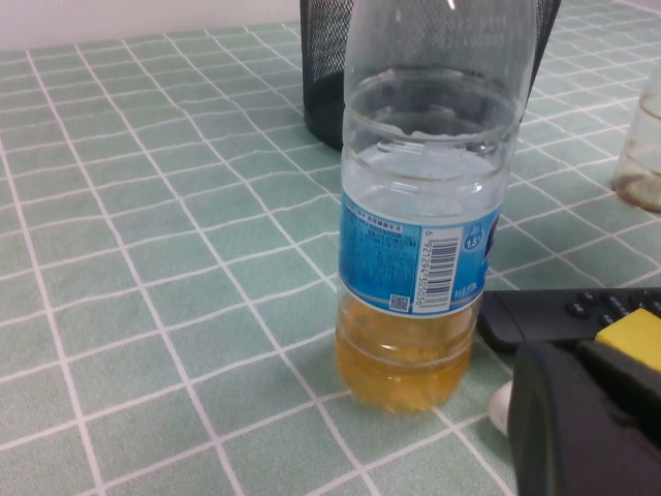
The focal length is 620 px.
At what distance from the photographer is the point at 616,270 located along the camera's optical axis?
37.0 cm

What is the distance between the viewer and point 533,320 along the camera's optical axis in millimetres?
304

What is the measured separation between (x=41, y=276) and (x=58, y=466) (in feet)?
0.433

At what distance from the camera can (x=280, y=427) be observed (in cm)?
27.3

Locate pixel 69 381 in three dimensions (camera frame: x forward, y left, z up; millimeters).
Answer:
(290, 118, -58)

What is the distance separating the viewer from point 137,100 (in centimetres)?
55.0

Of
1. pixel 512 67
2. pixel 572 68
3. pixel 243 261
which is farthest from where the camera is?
pixel 572 68

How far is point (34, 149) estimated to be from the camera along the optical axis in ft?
1.544

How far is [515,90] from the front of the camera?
20.7 centimetres

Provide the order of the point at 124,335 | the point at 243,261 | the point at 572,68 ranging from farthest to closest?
1. the point at 572,68
2. the point at 243,261
3. the point at 124,335

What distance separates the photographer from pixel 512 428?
4.56 inches

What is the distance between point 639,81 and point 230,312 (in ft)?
1.644

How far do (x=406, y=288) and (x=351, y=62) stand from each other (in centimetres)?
8.5

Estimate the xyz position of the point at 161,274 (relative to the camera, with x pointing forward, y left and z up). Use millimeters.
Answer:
(356, 94, -10)

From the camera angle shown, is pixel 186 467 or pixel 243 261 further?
pixel 243 261

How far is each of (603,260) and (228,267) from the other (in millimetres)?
224

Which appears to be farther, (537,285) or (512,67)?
(537,285)

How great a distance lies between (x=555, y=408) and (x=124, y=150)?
441 millimetres

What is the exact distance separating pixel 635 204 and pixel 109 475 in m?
0.372

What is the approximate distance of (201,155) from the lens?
1.553ft

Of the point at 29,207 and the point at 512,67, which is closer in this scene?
the point at 512,67

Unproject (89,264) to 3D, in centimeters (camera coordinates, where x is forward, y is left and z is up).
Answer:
(36.2, 13.7, -0.4)

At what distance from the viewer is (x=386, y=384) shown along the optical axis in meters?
0.271
